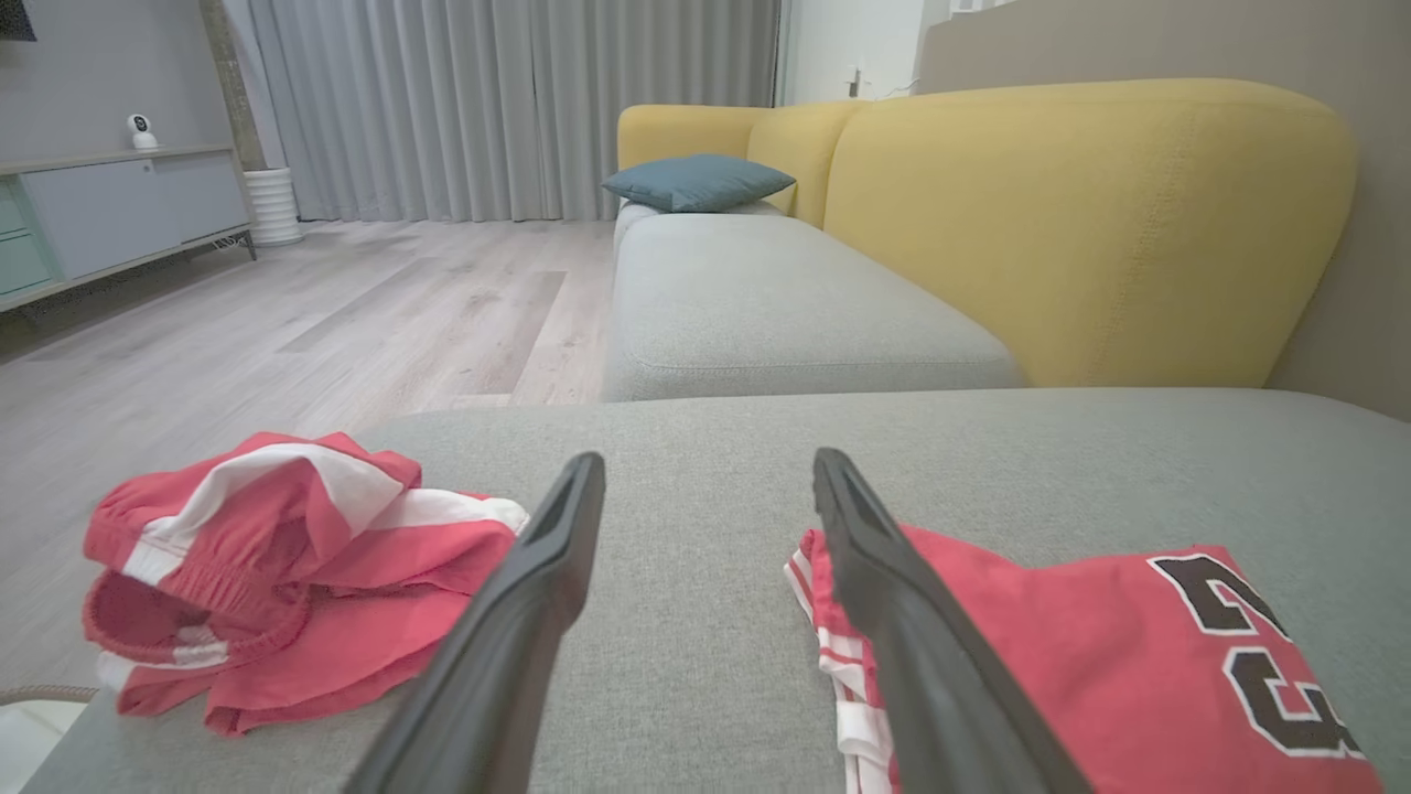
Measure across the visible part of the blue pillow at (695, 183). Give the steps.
Real size ≈ 64.2 cm
Endpoints: (603, 183), (793, 183)
Apparent size = 793 − 603 = 190 px
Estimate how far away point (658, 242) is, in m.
1.20
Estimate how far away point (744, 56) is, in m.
3.30
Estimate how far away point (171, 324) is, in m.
1.70
